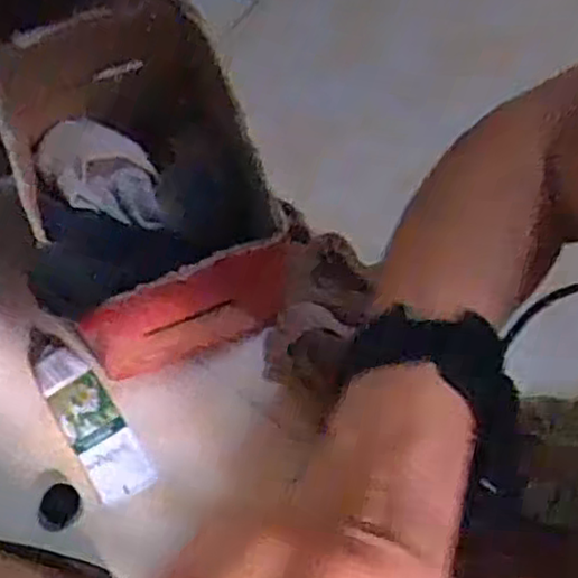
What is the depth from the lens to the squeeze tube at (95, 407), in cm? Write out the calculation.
Edge pixels: (33, 330), (135, 495)
Real size parallel to the image plane: about 15.3 cm
Apparent size = sqrt((135 - 33)^2 + (495 - 330)^2) = 194 px
Focal length: about 800 px
Distance = focal length * real size / apparent size = 800 * 15.3 / 194 = 63.1 cm
